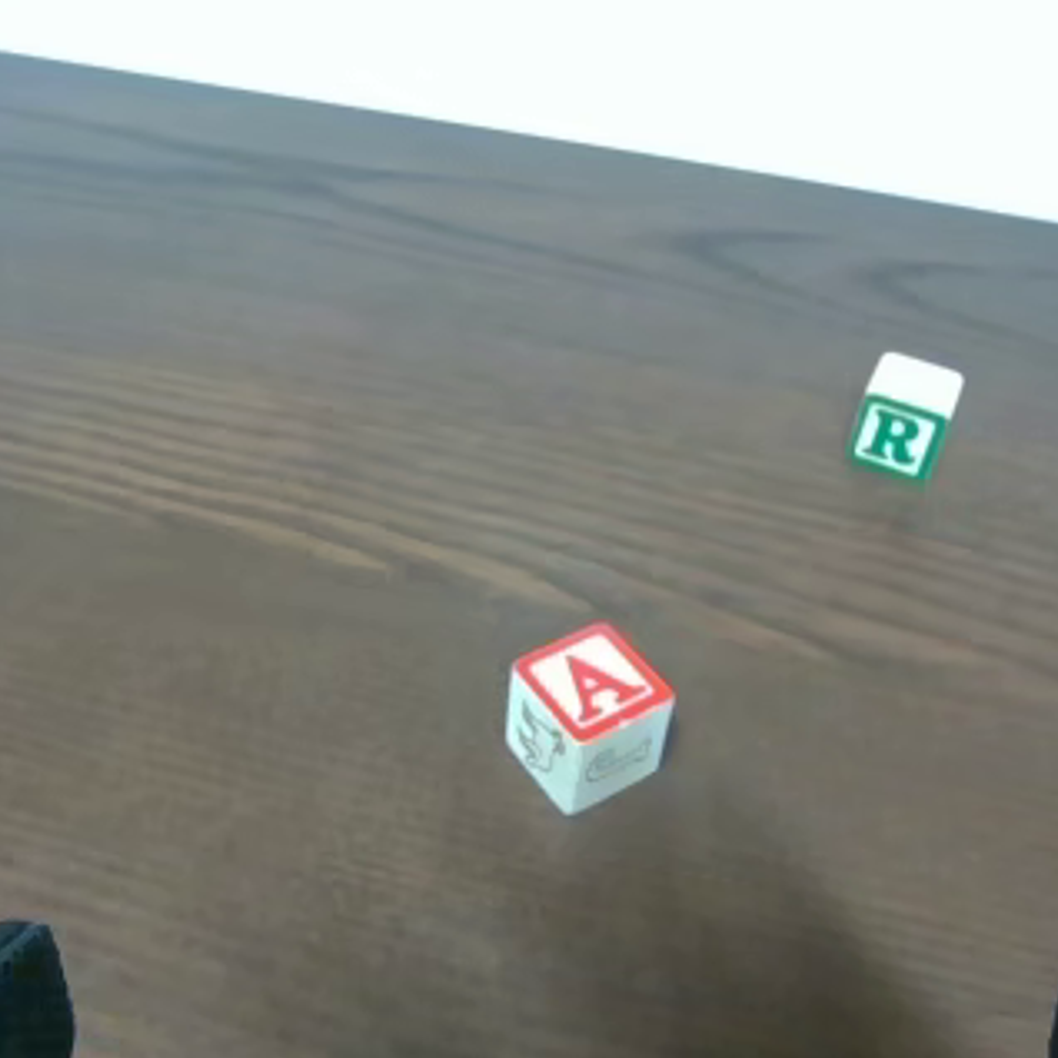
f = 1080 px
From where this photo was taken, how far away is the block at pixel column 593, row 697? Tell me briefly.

The block at pixel column 593, row 697 sits 26.2 cm from the camera.

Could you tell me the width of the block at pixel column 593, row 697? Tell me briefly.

Width-wise, the block at pixel column 593, row 697 comes in at 4.2 cm.

